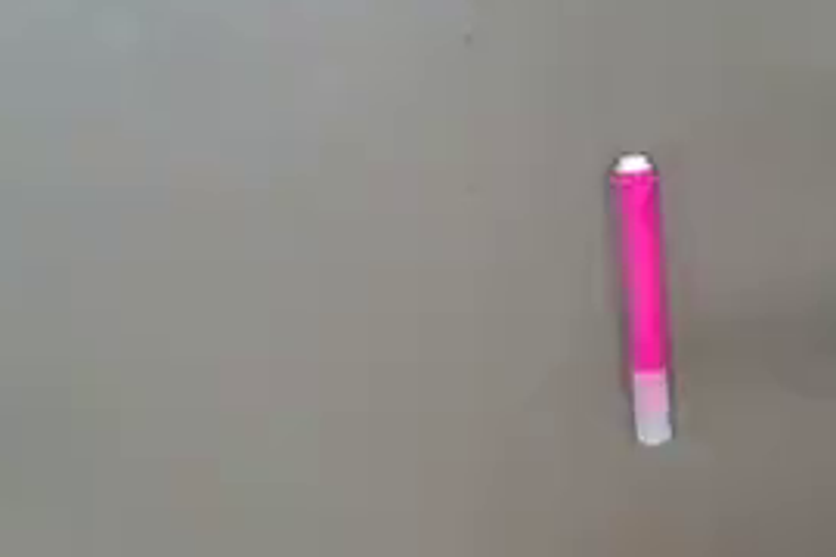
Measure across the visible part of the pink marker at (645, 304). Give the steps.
Real size: about 13.3 cm
Opposite edges: (634, 155), (656, 442)
Apparent size = sqrt((656 - 634)^2 + (442 - 155)^2) = 288 px
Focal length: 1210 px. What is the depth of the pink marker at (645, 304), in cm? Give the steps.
Depth = focal length * real size / apparent size = 1210 * 13.3 / 288 = 55.9 cm
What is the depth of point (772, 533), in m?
0.58
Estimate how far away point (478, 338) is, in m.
0.56
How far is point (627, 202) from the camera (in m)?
0.54
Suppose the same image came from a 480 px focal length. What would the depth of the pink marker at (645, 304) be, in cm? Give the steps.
Depth = focal length * real size / apparent size = 480 * 13.3 / 288 = 22.2 cm
